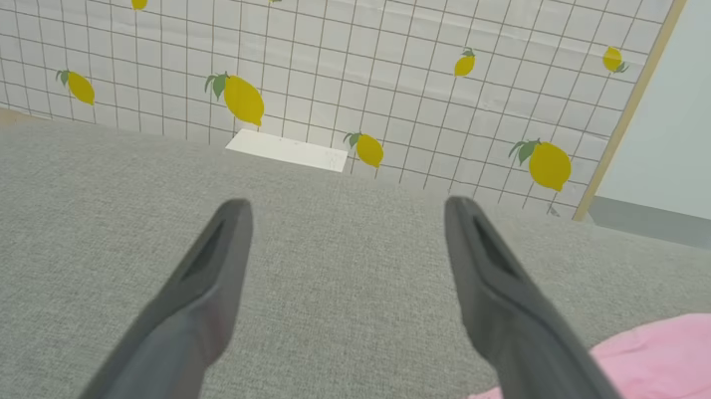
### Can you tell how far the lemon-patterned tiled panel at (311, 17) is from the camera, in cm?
Close to 81.2 cm.

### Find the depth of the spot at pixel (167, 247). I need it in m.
Estimated at 0.293 m.

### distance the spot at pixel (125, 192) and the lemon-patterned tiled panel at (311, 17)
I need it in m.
About 0.573 m.

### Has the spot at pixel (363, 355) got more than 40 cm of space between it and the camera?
Nope.

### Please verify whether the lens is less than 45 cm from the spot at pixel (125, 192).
Yep.

